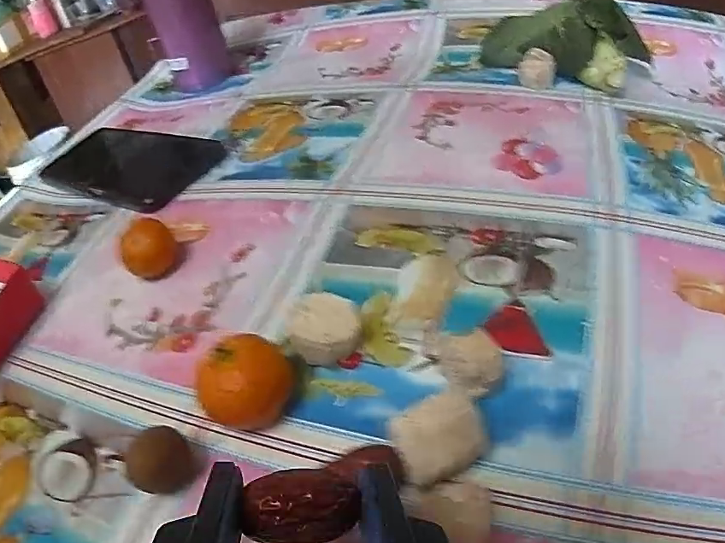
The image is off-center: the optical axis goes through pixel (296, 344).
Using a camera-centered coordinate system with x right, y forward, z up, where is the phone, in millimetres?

(-109, 344, 120)

